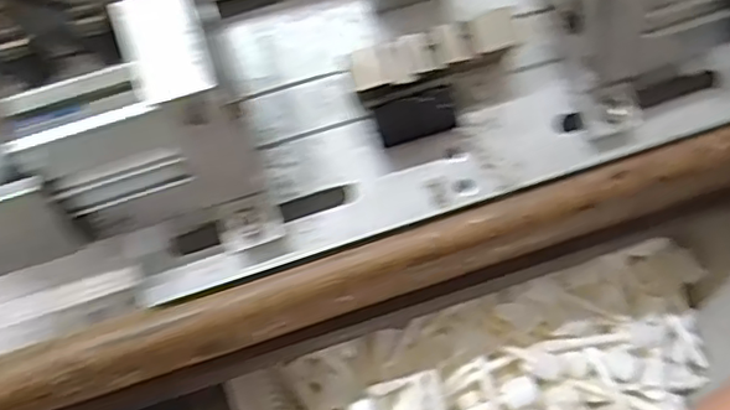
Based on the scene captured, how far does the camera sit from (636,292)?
48.6cm

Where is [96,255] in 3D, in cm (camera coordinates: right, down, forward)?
(-11.2, 2.1, 30.7)

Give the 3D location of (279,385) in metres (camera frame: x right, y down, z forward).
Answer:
(-0.058, 0.124, 0.503)

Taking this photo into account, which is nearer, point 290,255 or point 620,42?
point 620,42

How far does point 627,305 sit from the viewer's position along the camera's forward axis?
494mm

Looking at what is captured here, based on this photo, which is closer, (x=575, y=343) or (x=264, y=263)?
(x=264, y=263)

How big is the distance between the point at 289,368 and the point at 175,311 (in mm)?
210

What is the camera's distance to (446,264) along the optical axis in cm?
32.8

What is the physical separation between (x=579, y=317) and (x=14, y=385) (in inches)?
12.76

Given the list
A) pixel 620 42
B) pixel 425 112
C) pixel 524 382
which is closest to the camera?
pixel 620 42

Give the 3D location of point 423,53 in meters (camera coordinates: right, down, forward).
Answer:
(0.023, -0.058, 0.266)

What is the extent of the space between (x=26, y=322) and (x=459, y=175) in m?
0.197

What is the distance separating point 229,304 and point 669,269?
0.343 metres

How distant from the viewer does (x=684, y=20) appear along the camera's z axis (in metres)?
0.254

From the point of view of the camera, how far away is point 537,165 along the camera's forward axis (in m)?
0.301

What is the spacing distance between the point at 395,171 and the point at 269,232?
0.058 m

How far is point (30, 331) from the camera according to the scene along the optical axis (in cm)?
32.2

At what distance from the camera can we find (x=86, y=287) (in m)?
0.313

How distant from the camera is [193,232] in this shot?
0.974 ft

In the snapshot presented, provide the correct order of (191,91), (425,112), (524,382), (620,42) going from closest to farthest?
(191,91) < (620,42) < (425,112) < (524,382)

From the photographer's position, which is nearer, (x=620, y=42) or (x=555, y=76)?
(x=620, y=42)

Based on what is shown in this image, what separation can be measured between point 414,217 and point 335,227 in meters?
0.034

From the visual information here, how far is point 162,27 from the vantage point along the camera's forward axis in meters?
0.230
